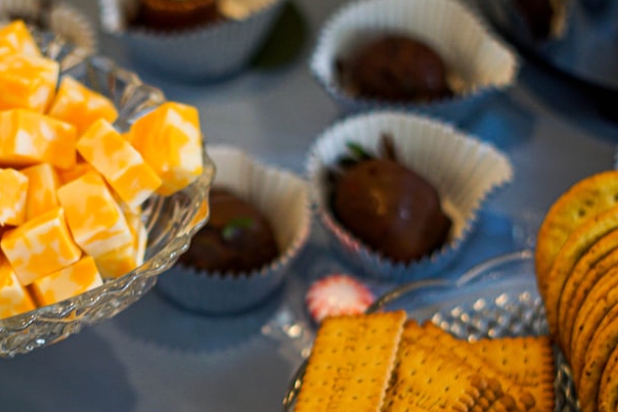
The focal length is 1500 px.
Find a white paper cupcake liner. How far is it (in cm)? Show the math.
Location: (428, 159)
Endpoints: (309, 184), (510, 178)
Size in the image = sqrt((510 - 309)^2 + (184 - 178)^2) = 201 px
Real size: about 7.9 cm
Distance from the camera = focal length * real size / size in the image = 1500 * 7.9 / 201 = 59.0 cm
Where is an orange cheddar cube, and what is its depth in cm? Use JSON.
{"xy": [27, 139], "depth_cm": 47.4}
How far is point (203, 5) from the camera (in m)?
0.63
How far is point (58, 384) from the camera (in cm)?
53.6
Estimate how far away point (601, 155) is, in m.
0.62
